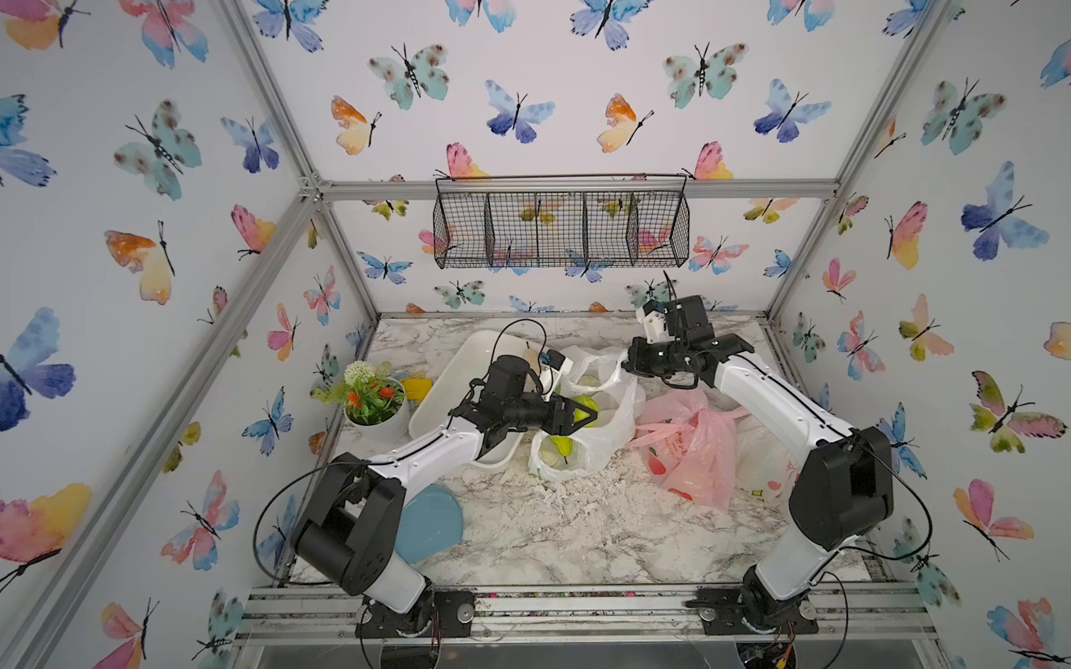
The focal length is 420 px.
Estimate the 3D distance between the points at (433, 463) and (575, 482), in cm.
45.7
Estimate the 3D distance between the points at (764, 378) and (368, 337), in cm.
107.2
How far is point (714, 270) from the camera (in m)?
1.167
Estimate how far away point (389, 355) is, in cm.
114.9
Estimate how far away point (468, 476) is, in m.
0.921
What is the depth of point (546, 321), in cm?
123.0
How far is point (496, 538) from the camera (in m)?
0.843
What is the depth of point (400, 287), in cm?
119.0
